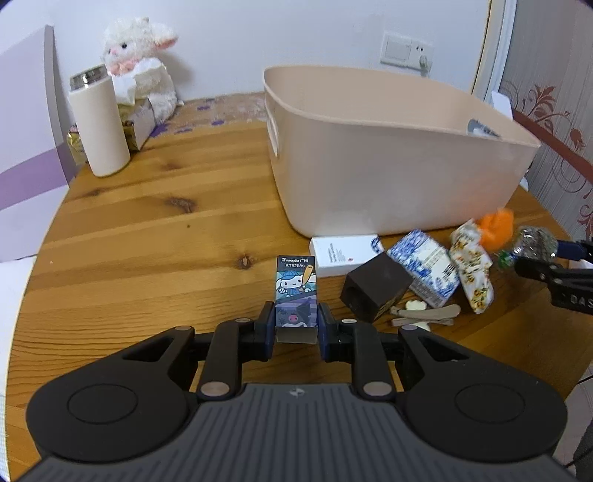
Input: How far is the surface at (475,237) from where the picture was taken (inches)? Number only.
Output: 7.6
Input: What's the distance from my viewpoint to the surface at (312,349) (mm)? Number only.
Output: 176
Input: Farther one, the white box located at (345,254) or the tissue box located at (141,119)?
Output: tissue box
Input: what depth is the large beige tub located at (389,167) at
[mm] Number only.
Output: 181
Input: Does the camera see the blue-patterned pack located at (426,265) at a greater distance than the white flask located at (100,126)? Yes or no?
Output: no
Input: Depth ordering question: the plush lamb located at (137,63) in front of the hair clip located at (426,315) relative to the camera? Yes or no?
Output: no
